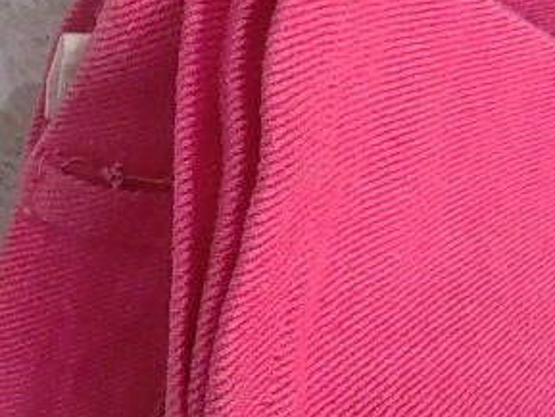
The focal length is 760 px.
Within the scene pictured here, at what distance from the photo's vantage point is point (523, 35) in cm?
16.9

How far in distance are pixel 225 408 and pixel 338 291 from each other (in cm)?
4.5

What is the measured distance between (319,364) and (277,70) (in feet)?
0.170

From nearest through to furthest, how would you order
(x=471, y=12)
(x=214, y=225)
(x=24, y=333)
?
(x=214, y=225)
(x=24, y=333)
(x=471, y=12)

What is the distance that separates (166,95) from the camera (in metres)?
0.128

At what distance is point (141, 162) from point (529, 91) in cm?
8.9

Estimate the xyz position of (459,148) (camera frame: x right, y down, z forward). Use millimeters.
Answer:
(37, -12, 162)

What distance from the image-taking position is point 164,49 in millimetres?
125

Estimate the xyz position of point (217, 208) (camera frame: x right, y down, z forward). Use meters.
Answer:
(-0.009, 0.000, 0.109)

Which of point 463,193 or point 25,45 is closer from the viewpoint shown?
point 25,45

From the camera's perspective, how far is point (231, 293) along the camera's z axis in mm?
104

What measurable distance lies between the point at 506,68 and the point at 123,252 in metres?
0.089

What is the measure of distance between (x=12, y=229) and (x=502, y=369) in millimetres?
109

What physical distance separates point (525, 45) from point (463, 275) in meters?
0.050

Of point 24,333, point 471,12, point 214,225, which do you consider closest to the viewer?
point 214,225

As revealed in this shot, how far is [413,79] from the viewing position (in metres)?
0.149

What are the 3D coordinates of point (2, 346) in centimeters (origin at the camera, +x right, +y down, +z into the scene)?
(-4.9, 2.5, 12.8)

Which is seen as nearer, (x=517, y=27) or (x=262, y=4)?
(x=262, y=4)

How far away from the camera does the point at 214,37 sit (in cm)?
11.7

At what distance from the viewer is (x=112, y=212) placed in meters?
0.134

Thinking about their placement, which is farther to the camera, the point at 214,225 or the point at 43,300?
the point at 43,300

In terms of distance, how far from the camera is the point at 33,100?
0.142m

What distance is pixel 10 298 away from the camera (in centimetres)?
12.8
